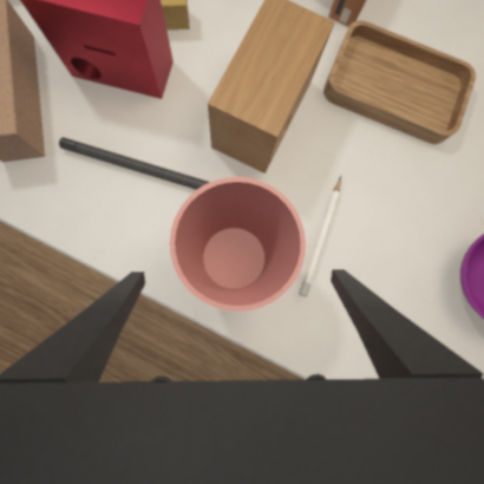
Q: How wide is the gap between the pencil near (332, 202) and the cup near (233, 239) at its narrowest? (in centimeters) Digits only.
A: 3
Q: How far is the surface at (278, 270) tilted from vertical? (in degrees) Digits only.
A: 9
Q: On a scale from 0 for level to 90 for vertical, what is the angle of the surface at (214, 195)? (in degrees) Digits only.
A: 81
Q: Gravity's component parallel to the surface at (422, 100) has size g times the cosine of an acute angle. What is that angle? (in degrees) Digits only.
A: 90
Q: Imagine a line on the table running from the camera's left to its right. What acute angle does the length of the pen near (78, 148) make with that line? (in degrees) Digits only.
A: 17
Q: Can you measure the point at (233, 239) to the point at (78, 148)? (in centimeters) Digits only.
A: 14
